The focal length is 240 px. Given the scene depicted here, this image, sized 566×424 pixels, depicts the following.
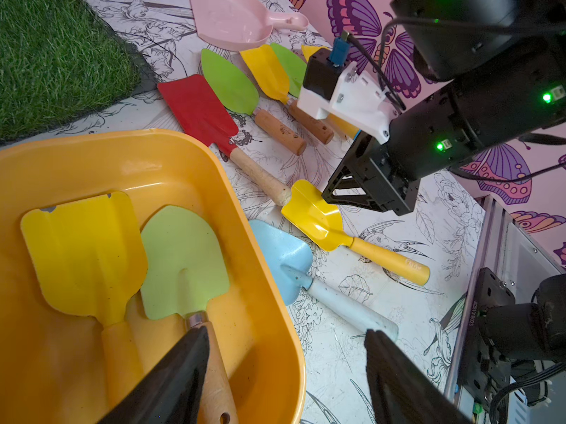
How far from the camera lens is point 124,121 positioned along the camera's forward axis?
0.264m

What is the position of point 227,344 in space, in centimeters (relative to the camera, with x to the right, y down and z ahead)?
(-4.8, 10.9, 21.4)

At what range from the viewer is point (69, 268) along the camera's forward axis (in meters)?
0.180

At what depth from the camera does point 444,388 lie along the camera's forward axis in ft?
0.933

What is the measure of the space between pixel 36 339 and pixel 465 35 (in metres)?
0.324

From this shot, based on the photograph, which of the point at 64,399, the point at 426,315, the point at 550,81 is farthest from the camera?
the point at 426,315

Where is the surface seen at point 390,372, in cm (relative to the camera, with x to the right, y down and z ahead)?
(3.6, 5.0, 7.9)

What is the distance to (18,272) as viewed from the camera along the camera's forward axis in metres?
0.174

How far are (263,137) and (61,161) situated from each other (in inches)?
8.40

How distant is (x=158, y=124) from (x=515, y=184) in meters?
0.650

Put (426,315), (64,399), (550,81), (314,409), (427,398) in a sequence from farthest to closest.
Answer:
(426,315) > (314,409) > (64,399) > (550,81) > (427,398)

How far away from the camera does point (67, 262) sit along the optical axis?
0.591 ft

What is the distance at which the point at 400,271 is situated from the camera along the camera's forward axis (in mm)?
288

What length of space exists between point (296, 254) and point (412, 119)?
0.554 ft

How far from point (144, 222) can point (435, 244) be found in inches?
16.16

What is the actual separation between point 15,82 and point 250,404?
1.081 feet

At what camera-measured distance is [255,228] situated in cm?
25.9

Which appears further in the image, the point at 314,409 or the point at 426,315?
the point at 426,315

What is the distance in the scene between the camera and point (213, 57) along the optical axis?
334mm

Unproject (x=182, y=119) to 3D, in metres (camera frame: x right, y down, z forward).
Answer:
(-0.115, -0.100, 0.274)

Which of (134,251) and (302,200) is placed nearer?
(134,251)

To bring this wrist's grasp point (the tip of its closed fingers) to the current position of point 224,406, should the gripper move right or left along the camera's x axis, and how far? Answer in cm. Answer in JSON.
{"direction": "left", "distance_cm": 4.4}

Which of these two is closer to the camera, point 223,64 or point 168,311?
point 168,311

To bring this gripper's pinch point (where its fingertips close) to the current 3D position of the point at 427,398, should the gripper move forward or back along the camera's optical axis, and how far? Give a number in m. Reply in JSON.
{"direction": "back", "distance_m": 0.034}

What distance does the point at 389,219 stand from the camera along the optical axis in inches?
14.30

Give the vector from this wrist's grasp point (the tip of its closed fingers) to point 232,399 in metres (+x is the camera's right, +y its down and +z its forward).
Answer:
(-0.039, 0.080, 0.082)

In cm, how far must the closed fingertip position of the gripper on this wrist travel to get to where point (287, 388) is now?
10.5
